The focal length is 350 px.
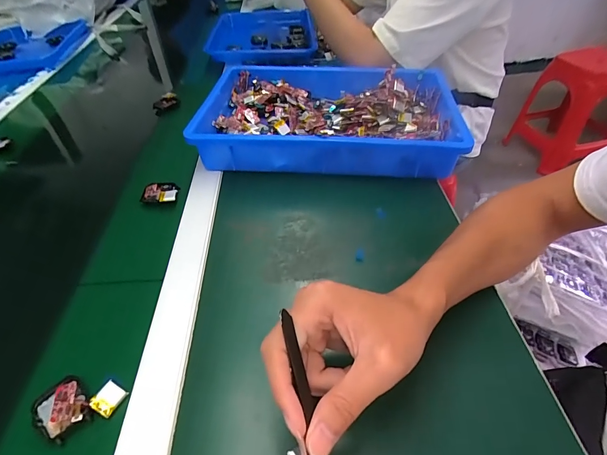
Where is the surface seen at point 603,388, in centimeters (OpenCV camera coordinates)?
(32.0, 17.2, 36.9)

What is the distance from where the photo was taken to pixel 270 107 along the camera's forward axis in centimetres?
59.5

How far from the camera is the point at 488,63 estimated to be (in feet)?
2.477

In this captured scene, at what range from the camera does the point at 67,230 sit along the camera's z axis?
1269mm

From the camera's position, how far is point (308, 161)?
462 millimetres

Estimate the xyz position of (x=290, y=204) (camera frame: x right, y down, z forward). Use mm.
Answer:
(-17, -30, 453)

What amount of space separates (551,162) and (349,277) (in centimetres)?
159.4

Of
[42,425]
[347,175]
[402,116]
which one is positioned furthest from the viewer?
[402,116]

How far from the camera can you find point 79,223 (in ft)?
4.277

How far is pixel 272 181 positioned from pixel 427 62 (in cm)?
45.0

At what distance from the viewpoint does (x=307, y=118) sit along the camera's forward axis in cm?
57.5

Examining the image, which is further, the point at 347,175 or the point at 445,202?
the point at 347,175

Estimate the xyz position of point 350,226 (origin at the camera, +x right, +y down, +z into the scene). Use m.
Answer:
(0.058, -0.002, 0.422)

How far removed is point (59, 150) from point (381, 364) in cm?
247.7

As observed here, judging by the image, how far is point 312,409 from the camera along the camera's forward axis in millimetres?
203

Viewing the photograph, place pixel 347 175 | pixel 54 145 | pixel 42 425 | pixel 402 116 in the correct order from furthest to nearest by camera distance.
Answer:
pixel 54 145, pixel 402 116, pixel 347 175, pixel 42 425

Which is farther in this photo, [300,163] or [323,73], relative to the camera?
[323,73]

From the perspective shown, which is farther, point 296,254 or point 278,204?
point 278,204

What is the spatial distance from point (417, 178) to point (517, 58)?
2323 mm

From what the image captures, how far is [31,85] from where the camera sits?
737 millimetres

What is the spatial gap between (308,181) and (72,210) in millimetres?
1191

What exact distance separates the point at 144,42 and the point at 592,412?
169.8cm

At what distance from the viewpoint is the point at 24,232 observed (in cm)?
116.9
